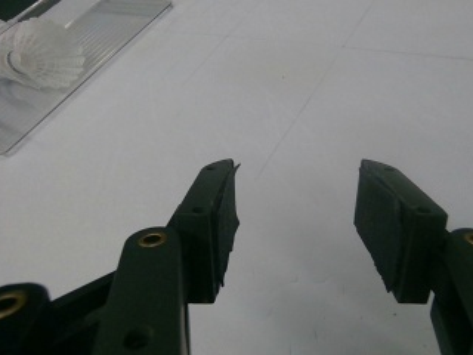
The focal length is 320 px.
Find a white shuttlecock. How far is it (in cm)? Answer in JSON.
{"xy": [33, 55], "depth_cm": 31.7}
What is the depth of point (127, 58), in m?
0.34
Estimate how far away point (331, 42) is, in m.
0.26
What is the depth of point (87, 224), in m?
0.22
